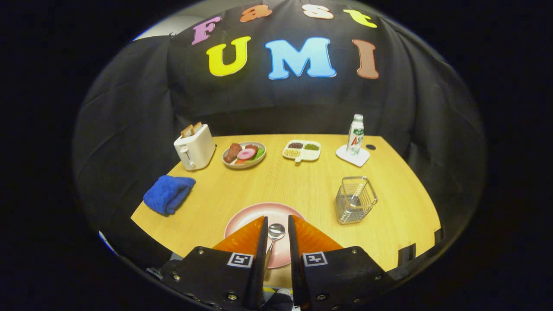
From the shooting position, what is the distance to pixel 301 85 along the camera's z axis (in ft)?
2.19

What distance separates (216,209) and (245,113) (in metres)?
0.66

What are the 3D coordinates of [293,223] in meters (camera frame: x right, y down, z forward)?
(0.013, 0.068, 0.124)

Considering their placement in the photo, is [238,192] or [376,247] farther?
[238,192]

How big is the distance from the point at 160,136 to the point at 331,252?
4.140 ft

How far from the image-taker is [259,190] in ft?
1.47

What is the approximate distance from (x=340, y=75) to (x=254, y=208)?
0.83 metres

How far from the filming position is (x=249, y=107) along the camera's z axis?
30.83 inches

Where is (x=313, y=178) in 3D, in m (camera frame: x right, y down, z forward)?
(0.116, 0.069, 0.476)

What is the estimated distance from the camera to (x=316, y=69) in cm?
59.7

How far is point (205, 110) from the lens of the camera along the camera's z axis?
82.1 cm

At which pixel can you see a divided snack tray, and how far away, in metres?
(301, 150), 0.626 metres

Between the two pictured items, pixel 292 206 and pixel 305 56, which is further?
pixel 305 56

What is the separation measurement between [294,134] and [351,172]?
46.5cm

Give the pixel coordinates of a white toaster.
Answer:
[194, 147]

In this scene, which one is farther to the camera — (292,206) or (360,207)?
(292,206)

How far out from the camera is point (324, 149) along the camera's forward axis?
645mm

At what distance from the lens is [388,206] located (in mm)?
306

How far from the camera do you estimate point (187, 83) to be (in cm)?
69.8

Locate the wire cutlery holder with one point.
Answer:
(355,199)

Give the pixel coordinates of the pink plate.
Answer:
[250, 216]

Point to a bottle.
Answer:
(356, 134)

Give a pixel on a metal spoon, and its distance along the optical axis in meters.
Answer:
(275, 232), 0.300 meters
